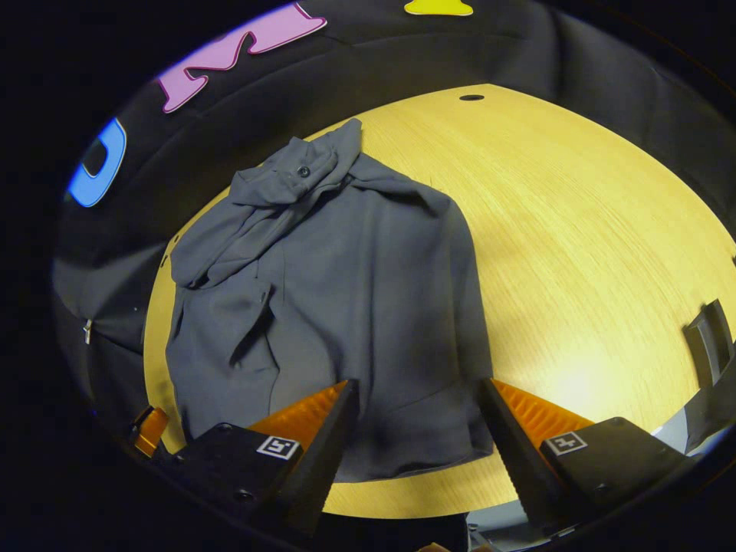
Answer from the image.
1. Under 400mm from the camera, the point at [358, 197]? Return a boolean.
True
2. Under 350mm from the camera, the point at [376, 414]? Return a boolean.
True
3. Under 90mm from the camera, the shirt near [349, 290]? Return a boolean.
False
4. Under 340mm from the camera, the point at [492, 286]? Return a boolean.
True
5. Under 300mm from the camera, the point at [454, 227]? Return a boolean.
True
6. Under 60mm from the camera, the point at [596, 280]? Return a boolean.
False
